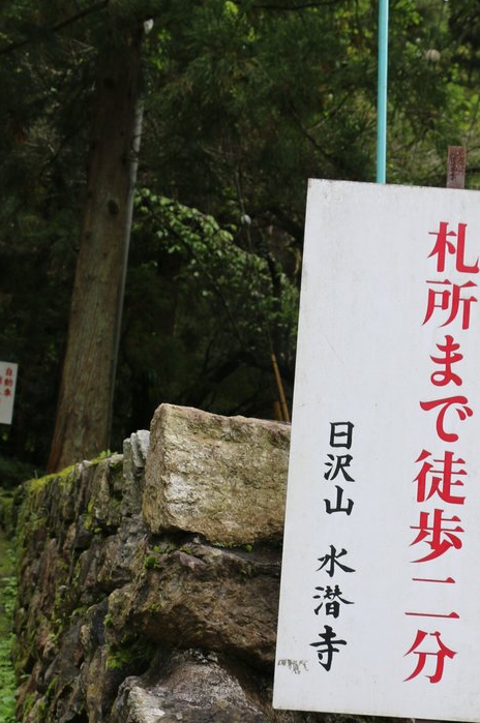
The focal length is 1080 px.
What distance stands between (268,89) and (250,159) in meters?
1.38

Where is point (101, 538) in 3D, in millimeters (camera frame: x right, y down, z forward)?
(-567, 725, 4396)

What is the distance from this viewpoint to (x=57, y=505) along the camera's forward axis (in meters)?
6.55

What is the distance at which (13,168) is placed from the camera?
12.2m

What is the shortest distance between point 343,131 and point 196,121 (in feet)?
4.92

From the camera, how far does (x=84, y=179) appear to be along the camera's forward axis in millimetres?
15036

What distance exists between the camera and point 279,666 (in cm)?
243

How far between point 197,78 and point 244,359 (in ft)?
23.8

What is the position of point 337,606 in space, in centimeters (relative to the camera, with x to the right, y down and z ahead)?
(23, 57, 246)

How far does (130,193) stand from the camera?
11068 mm

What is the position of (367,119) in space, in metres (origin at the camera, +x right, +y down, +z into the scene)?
(1.36, -2.55, 11.66)

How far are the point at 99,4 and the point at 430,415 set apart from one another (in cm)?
840

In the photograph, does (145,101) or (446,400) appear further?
(145,101)

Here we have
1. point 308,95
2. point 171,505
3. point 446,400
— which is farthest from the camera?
point 308,95

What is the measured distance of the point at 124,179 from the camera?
1099 cm

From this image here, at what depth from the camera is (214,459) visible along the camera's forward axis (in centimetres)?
316

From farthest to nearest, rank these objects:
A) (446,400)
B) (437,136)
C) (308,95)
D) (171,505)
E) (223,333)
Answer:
(223,333) → (437,136) → (308,95) → (171,505) → (446,400)

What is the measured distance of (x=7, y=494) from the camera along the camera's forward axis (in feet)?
52.1

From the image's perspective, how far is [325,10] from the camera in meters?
10.7

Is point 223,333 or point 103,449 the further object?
point 223,333

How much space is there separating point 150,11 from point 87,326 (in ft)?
9.50

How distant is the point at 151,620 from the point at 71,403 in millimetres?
7514

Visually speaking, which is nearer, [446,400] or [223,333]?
[446,400]
